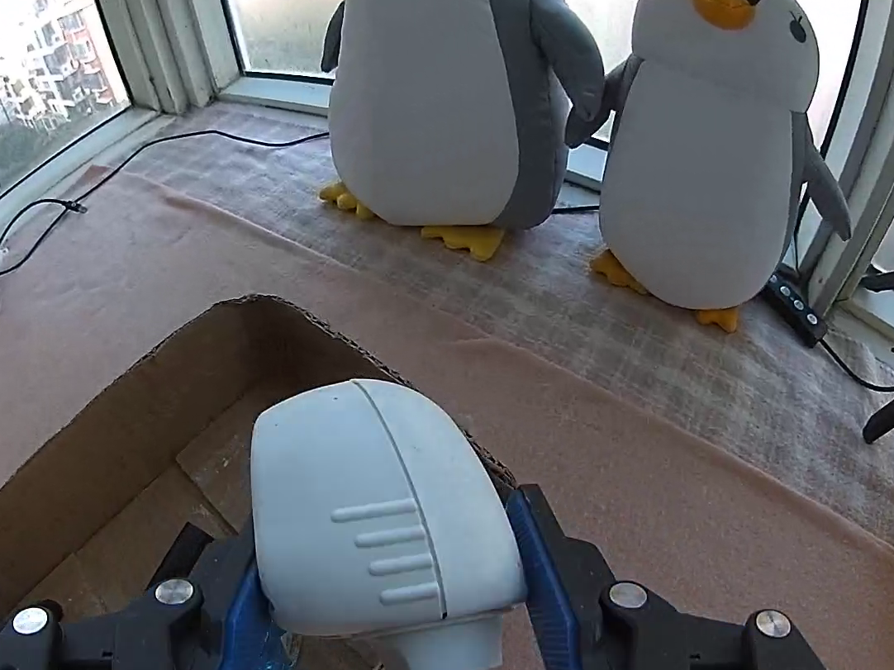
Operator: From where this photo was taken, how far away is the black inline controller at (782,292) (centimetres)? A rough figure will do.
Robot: ~27cm
